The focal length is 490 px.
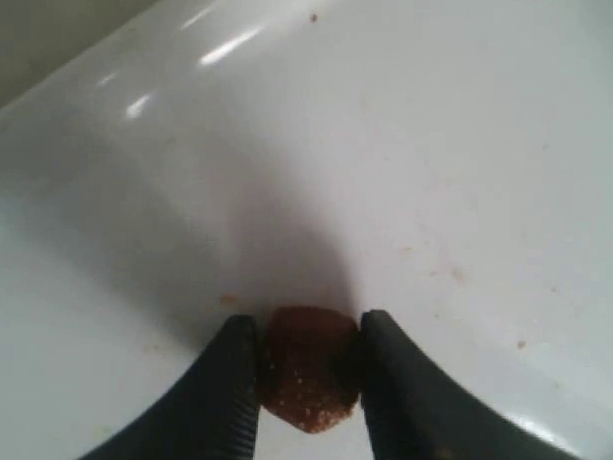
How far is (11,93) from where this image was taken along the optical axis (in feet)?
0.351

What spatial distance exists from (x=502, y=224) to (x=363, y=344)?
0.170 feet

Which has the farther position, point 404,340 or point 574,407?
point 574,407

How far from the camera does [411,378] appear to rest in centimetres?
8.7

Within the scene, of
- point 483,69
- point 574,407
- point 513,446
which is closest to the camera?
point 513,446

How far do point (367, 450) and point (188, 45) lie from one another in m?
0.114

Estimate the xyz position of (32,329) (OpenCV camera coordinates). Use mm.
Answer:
(-64, 23, 116)

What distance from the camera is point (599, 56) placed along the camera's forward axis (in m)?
0.127

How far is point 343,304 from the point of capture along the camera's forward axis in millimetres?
128

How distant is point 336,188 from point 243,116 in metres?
0.028

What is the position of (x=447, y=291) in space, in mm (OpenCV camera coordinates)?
(38, 16, 133)

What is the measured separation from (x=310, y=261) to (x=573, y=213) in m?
0.073

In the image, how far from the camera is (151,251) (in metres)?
0.117

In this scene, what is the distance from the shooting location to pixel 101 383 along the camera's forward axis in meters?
0.121

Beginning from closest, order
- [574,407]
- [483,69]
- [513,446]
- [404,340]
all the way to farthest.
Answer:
1. [513,446]
2. [404,340]
3. [483,69]
4. [574,407]

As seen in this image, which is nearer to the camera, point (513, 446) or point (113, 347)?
point (513, 446)

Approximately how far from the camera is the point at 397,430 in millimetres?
84

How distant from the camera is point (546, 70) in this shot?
12.6 centimetres

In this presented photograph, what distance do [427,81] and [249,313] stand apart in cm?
7.2

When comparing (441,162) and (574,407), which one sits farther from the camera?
(574,407)

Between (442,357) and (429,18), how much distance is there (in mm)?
88

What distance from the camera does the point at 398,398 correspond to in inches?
3.25

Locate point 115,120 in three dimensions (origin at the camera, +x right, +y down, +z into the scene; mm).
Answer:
(-42, -24, 108)
